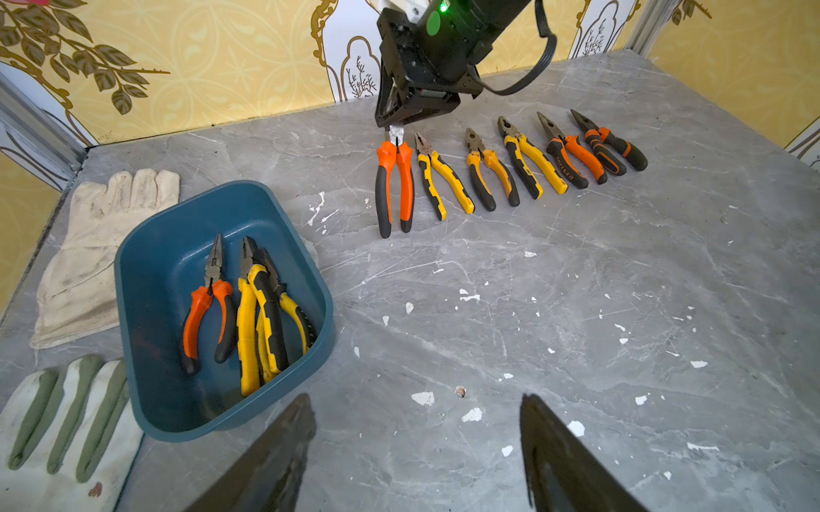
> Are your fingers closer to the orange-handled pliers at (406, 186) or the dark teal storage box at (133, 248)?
orange-handled pliers
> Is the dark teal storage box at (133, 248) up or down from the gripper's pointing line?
down
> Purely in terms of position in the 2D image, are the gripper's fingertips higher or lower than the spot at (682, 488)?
higher
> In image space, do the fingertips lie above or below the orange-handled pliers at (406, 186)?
below
